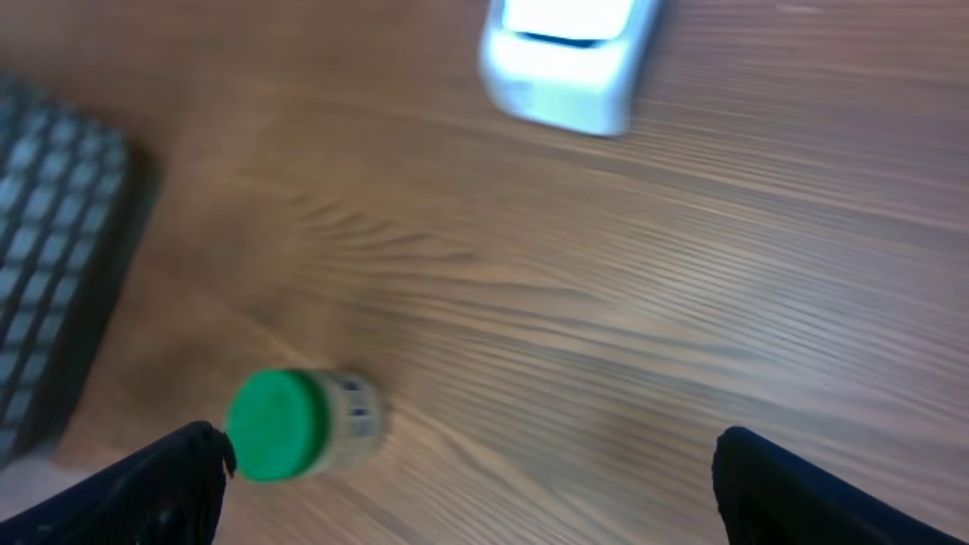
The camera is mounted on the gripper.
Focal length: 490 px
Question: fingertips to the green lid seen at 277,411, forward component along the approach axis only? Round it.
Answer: Around 16 centimeters.

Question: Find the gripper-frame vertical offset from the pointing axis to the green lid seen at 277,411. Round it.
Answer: Down: 12 centimeters.

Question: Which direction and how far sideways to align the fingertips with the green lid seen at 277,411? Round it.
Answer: Left: 12 centimeters.

